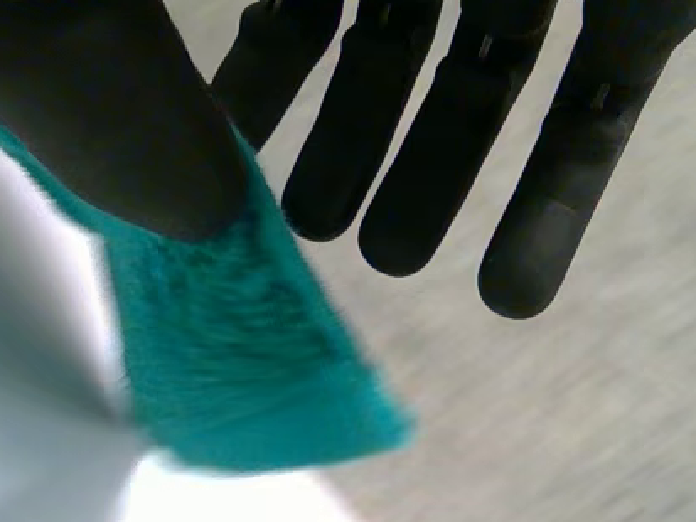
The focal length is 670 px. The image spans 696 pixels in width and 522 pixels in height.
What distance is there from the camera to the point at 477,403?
61.3cm

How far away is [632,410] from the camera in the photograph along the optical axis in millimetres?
586

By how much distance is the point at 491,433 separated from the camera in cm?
61.3

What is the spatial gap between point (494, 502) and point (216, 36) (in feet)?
1.663

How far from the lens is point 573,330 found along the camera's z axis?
589 millimetres

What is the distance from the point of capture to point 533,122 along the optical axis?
0.583 m

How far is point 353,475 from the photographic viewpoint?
643 millimetres

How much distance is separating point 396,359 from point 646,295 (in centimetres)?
22.3

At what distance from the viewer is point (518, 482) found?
0.614m

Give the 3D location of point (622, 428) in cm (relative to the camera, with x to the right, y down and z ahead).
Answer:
(24.2, 14.8, 58.9)

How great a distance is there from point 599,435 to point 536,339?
4.03 inches

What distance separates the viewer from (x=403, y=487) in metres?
0.637

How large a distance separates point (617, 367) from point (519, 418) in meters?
0.095

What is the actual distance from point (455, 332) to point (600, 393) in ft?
0.446

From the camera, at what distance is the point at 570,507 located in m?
0.606

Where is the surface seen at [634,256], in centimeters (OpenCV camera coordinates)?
(24.1, -0.3, 57.2)

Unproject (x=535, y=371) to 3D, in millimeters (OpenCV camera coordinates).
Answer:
(167, 99, 599)
